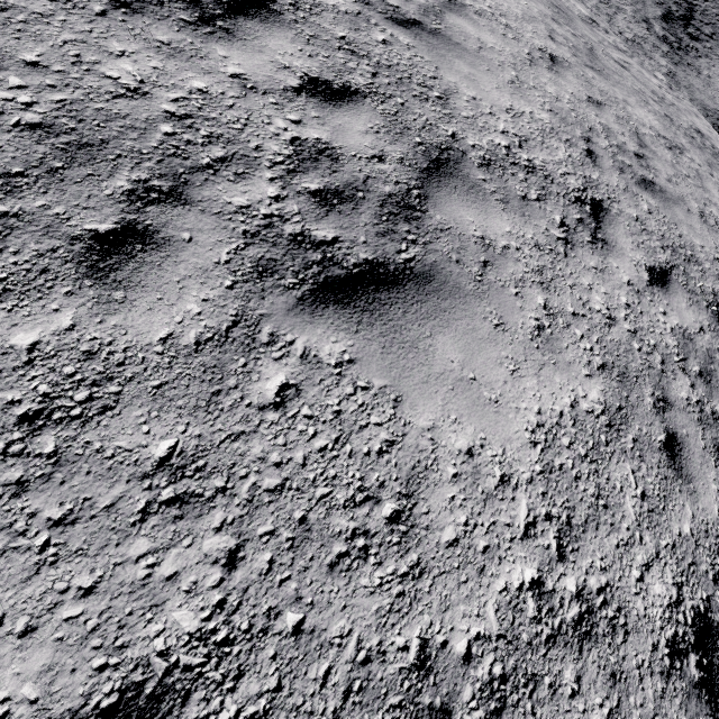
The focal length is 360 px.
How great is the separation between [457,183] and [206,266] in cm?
243

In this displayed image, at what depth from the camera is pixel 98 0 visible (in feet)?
8.08

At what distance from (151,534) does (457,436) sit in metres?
1.61

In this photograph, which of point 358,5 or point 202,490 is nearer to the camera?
point 202,490

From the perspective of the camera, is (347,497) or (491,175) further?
(491,175)

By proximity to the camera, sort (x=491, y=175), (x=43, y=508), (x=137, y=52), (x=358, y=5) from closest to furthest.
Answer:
(x=43, y=508) → (x=137, y=52) → (x=491, y=175) → (x=358, y=5)

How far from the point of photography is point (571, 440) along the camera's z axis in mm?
2504

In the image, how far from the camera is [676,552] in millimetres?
2449

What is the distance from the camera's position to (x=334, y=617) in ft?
5.05

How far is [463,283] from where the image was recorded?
275 centimetres

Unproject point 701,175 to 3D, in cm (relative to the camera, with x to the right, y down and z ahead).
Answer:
(720, -387, 757)

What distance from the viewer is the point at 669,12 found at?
2055 inches

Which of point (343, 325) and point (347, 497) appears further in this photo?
point (343, 325)

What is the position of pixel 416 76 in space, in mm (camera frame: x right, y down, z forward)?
(595, -2964, 3771)

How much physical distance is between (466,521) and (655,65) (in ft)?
185

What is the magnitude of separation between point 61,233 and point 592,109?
7668 millimetres

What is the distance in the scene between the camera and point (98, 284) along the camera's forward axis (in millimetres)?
1710

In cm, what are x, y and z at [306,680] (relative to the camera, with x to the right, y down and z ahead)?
(-21, 126, 142)

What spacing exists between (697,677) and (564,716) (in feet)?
3.49

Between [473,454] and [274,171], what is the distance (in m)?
2.26

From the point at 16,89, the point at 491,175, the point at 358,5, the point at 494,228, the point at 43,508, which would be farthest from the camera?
the point at 358,5

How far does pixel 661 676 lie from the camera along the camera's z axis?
2014mm

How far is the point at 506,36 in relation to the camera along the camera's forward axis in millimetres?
5723
